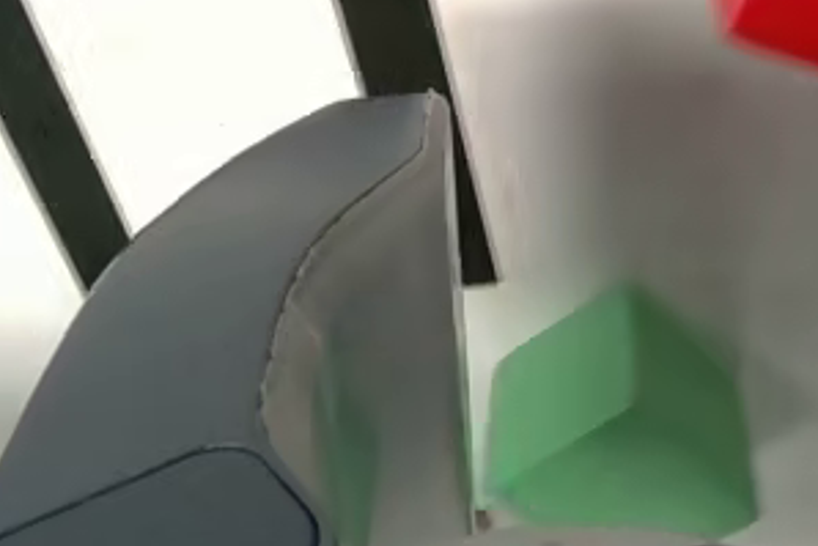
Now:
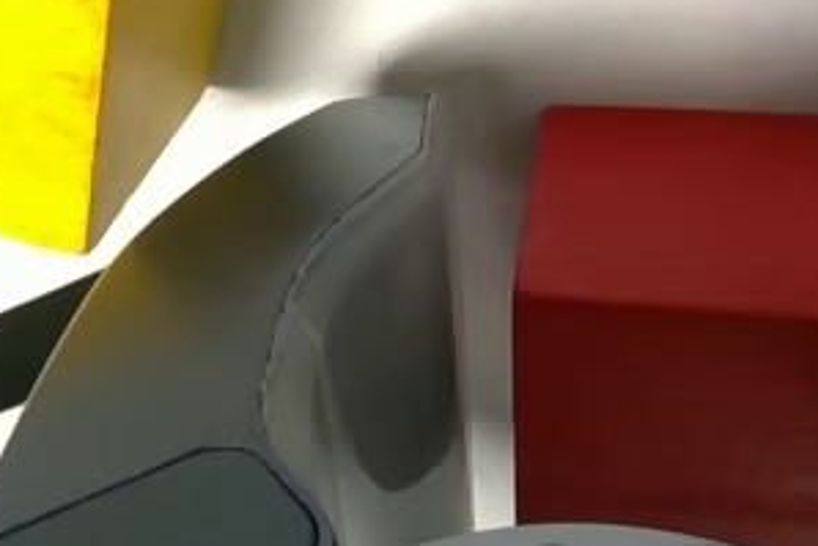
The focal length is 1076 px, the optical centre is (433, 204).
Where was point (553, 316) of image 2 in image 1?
out of view
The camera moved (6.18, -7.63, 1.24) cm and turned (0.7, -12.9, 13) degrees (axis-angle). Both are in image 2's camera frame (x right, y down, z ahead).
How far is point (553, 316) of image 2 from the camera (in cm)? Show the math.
In image 1: out of view, so can't triangulate
Depth ≈ 10.9 cm
